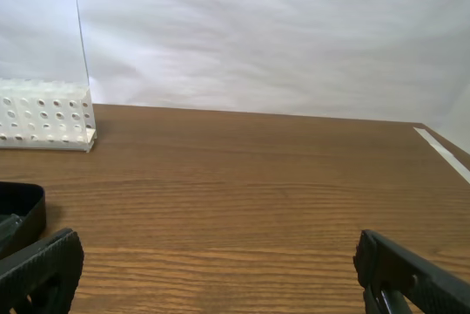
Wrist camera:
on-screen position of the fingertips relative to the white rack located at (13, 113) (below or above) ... Below.
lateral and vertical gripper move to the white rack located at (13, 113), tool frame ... 30.1 centimetres left / 6.2 centimetres down.
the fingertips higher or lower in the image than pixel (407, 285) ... Higher.
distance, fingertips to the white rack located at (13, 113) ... 43.8 centimetres.
